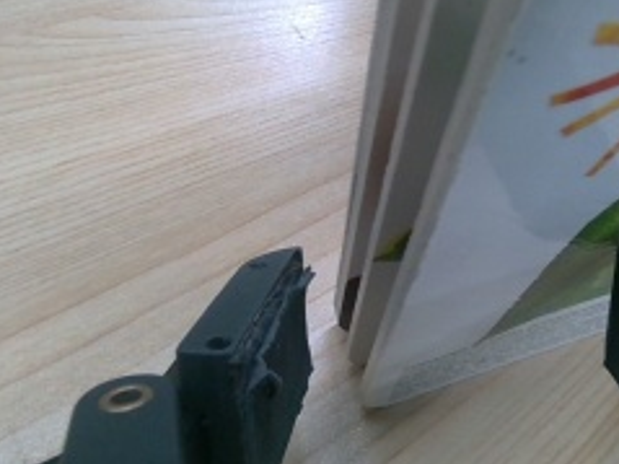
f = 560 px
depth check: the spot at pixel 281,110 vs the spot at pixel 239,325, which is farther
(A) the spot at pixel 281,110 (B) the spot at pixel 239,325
(A)
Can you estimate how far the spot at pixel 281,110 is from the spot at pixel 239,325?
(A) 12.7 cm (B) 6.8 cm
(A)
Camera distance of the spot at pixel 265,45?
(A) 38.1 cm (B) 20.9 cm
(B)
